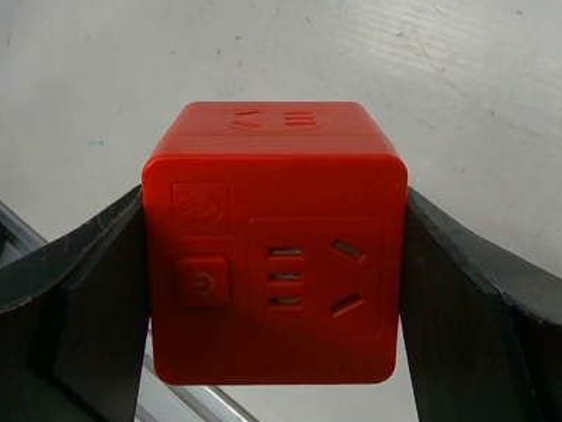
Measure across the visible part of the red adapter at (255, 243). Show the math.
Physical size ≈ 5.6 cm
Endpoints: (149, 243), (402, 243)
Size in the image = 402 - 149 = 253 px
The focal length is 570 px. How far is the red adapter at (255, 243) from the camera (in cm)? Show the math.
Depth = focal length · physical size / size in the image = 570 · 5.6 / 253 = 12.6 cm
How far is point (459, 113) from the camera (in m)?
0.268
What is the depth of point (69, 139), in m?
0.405
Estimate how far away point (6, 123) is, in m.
0.446
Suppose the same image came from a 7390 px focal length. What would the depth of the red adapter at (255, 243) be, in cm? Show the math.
Depth = focal length · physical size / size in the image = 7390 · 5.6 / 253 = 163.6 cm
